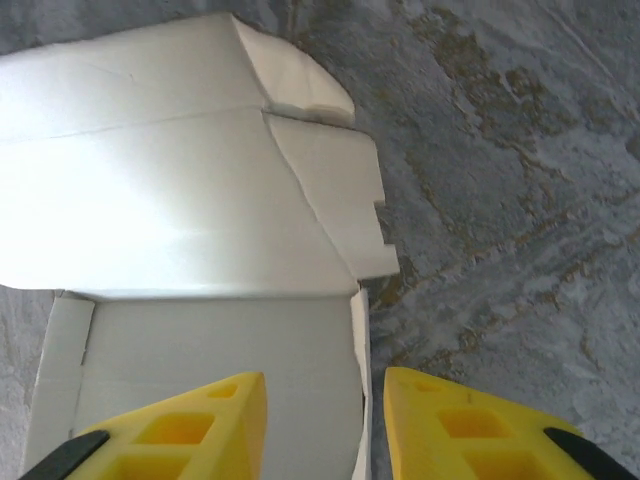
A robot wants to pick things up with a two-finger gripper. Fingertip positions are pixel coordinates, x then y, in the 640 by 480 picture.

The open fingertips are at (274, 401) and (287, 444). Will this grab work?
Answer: No

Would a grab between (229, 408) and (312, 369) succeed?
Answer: No

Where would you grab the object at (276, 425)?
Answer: [[259, 425], [302, 429]]

